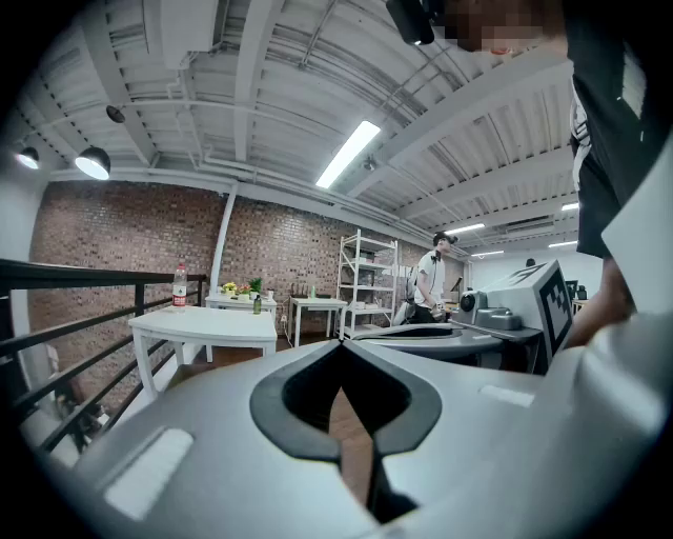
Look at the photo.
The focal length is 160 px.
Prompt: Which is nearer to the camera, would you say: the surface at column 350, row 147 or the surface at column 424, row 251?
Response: the surface at column 350, row 147

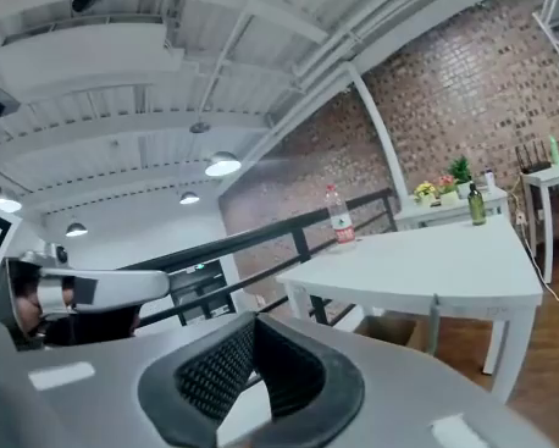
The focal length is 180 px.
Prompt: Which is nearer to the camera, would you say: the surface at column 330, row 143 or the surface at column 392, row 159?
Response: the surface at column 392, row 159

